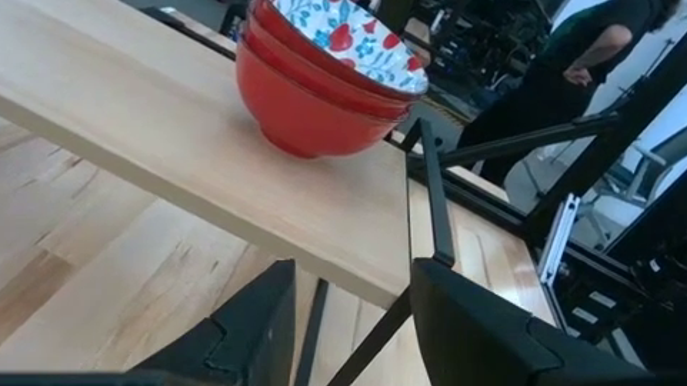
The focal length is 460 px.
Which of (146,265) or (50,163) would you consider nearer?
(146,265)

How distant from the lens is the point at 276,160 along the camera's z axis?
0.279 m

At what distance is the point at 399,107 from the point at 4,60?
20.7 cm

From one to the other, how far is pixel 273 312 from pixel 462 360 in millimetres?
33

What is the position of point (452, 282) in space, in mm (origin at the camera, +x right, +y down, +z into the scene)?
(21, 18, 92)

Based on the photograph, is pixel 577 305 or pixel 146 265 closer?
pixel 146 265

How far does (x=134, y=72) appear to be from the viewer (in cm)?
28.3

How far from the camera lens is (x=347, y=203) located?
0.921 feet

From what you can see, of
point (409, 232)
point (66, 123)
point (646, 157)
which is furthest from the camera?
point (646, 157)

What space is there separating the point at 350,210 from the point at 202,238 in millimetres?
195

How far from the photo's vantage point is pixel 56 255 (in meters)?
0.322

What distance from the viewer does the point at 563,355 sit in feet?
0.211

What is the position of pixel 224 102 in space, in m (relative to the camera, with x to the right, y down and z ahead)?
(-0.081, -0.062, 0.313)

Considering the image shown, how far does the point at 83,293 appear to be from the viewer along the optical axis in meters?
0.310

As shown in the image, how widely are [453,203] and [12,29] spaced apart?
0.640 meters

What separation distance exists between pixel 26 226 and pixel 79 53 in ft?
0.483

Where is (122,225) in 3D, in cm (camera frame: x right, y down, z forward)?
(-18.6, 2.7, 37.7)

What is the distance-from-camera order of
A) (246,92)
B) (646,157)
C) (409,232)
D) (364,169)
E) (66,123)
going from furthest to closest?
1. (646,157)
2. (364,169)
3. (409,232)
4. (246,92)
5. (66,123)

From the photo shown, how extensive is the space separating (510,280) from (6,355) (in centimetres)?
57.2

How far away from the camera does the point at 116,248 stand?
35.6 cm

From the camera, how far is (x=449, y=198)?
766 mm

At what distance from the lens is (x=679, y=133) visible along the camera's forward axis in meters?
3.021
